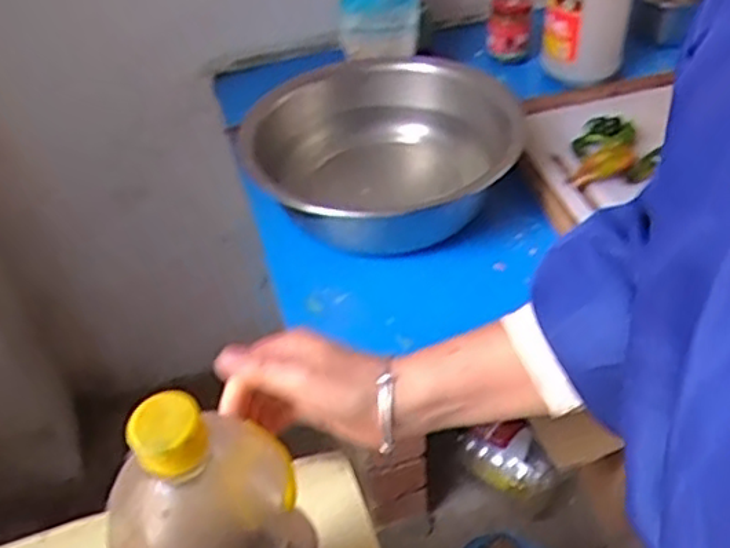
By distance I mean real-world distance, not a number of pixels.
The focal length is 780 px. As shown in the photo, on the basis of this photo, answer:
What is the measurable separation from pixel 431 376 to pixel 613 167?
0.498 meters

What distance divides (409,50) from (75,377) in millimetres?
1074

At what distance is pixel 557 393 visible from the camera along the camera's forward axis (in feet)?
1.648

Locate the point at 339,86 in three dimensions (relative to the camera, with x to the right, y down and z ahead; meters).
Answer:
(-0.034, -0.251, 1.042)

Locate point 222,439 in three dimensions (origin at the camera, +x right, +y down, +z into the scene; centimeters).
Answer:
(-8.6, 10.0, 47.0)

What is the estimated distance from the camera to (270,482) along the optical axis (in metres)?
0.485

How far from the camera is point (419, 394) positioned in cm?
50.3

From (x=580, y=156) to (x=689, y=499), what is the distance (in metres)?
0.701

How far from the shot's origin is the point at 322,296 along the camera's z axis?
0.886 metres

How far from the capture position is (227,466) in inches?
18.08

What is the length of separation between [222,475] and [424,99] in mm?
687

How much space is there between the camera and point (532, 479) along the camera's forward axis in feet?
4.567

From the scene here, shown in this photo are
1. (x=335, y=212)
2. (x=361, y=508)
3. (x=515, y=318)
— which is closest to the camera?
(x=515, y=318)

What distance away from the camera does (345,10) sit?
3.599 ft

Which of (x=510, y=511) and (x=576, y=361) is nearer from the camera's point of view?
(x=576, y=361)

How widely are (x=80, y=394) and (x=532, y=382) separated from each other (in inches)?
58.60

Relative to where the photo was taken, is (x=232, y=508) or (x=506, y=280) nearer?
(x=232, y=508)

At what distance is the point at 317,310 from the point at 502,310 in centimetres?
20.9

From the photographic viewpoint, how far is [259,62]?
1.328 metres

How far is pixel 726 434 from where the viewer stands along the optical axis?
27.5 centimetres

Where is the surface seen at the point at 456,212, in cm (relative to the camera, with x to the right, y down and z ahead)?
(10.6, -7.1, 90.1)

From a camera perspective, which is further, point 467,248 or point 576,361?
point 467,248

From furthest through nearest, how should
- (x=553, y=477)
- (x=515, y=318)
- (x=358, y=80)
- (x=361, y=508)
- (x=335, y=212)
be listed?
1. (x=553, y=477)
2. (x=358, y=80)
3. (x=335, y=212)
4. (x=361, y=508)
5. (x=515, y=318)
